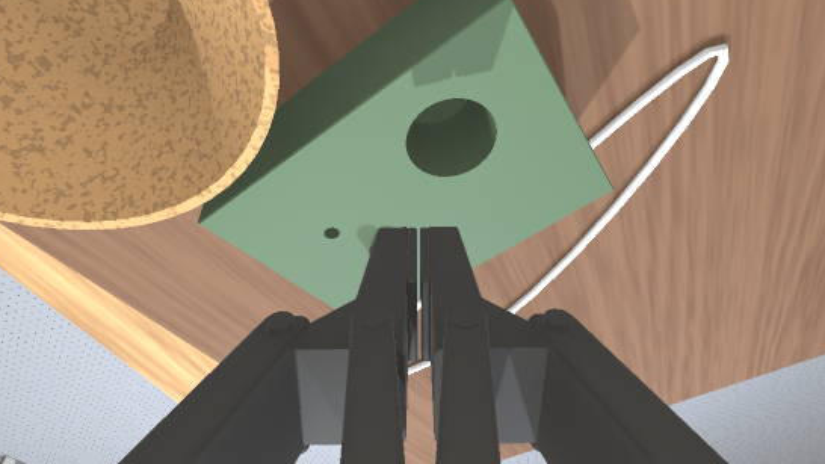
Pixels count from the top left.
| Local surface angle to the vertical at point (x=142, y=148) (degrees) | 35 |
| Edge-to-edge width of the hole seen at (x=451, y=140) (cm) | 2.8 |
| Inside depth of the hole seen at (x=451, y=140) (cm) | 3.2 |
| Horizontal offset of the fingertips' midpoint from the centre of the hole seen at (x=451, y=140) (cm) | 2.0 |
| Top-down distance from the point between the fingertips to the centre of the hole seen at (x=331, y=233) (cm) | 3.1 |
